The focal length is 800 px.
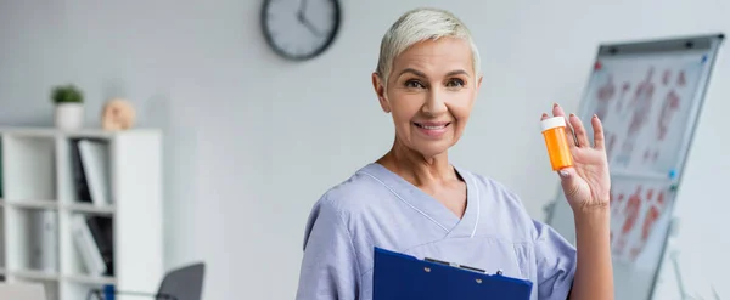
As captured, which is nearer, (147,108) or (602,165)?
(602,165)

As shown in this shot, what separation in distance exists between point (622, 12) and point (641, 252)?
2.71 feet

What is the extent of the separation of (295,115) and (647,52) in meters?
1.48

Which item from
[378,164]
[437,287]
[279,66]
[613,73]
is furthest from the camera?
[279,66]

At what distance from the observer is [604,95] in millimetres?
2475

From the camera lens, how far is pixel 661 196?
224 cm

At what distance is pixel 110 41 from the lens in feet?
12.1

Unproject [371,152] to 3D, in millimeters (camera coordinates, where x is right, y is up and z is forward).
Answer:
(26, -10, 3170)

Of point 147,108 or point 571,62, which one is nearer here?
point 571,62

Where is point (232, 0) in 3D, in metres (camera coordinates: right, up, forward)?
(-0.56, 0.64, 3.43)

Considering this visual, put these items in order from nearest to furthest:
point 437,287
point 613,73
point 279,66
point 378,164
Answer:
point 437,287
point 378,164
point 613,73
point 279,66

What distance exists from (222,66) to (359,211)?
8.12 feet

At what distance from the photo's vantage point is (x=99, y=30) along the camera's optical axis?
12.2 feet

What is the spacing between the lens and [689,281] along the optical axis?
8.07 feet

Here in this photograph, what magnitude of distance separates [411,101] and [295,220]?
7.68ft

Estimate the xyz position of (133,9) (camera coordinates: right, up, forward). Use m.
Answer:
(-1.05, 0.64, 3.65)

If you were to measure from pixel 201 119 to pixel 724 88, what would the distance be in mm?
2118

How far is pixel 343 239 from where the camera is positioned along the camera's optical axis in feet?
3.58

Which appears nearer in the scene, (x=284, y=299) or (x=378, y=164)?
(x=378, y=164)

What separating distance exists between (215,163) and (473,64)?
2.54 meters

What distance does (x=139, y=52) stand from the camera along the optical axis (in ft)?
11.9

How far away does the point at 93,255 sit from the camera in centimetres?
346

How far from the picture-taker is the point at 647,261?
7.27ft
